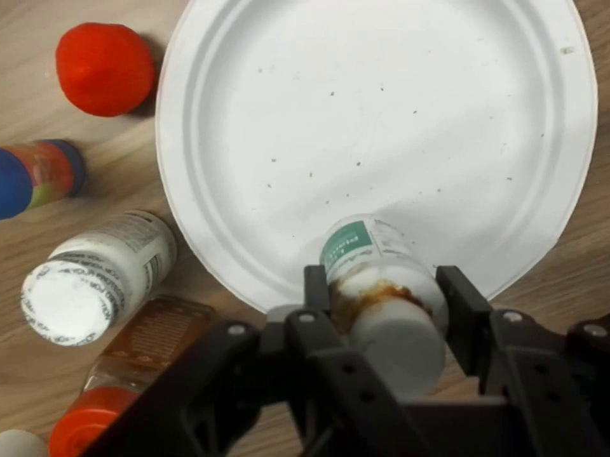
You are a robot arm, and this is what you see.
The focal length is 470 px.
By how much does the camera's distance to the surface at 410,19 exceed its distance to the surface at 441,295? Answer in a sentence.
Depth-wise, the surface at 410,19 exceeds the surface at 441,295 by 8.0 cm.
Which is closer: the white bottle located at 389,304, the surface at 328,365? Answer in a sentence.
When the white bottle located at 389,304 and the surface at 328,365 are compared by distance to the camera, the closer is the surface at 328,365.
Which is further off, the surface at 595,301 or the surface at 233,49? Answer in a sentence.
In terms of distance to the camera, between the surface at 595,301 and the surface at 233,49 the larger belongs to the surface at 595,301.
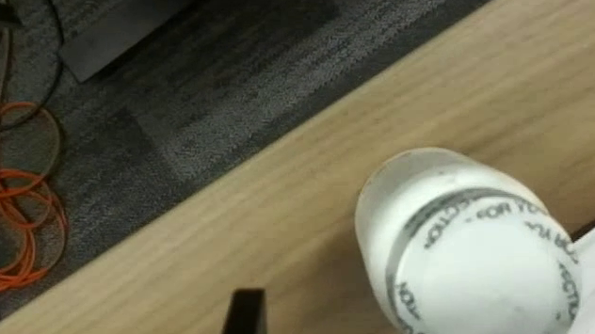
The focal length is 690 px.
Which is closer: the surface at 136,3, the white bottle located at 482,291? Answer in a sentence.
When the surface at 136,3 and the white bottle located at 482,291 are compared by distance to the camera, the closer is the white bottle located at 482,291.
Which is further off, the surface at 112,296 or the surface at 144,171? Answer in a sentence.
In terms of distance to the camera, between the surface at 112,296 and the surface at 144,171 the larger belongs to the surface at 144,171.
